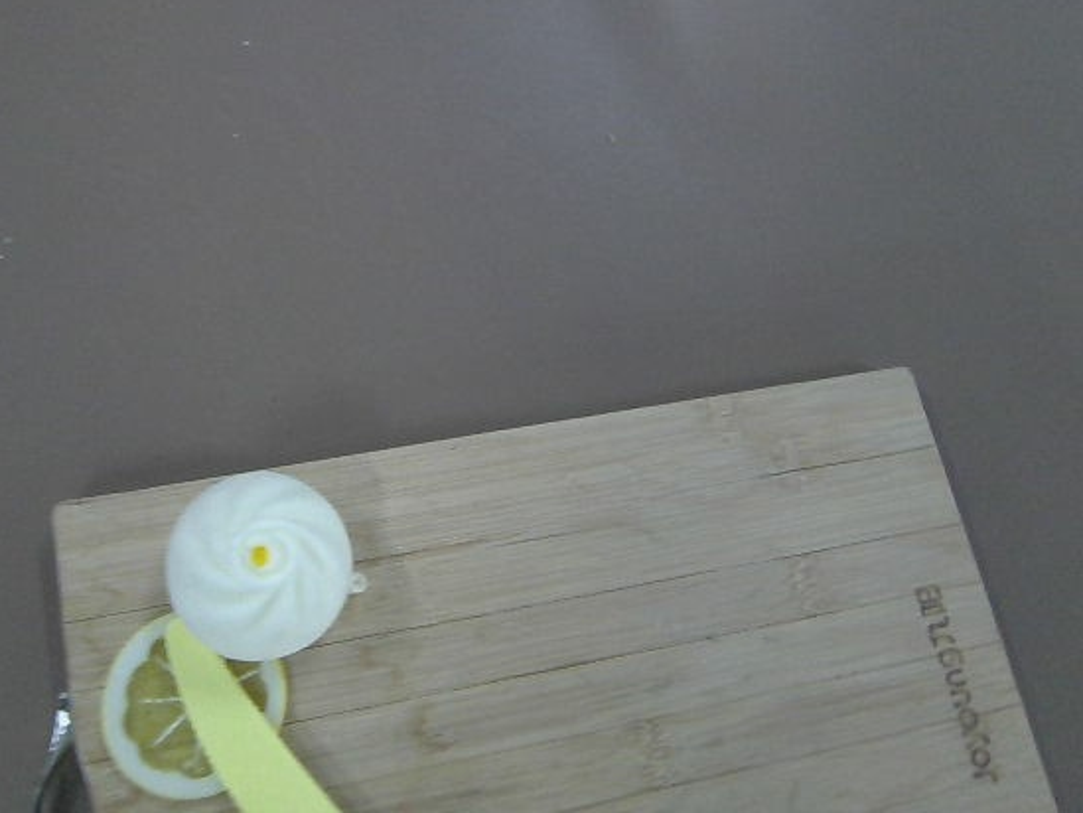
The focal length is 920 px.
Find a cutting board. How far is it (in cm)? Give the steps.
Location: (711, 604)
Edges: (362, 595), (984, 590)
Size in the image = √((984 - 362)² + (595 - 590)²) = 622 px
Real size ≈ 23.4 cm
Depth = focal length · real size / size in the image = 920 · 23.4 / 622 = 34.6 cm
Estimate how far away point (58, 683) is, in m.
0.311
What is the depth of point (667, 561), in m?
0.335
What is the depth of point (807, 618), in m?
0.335
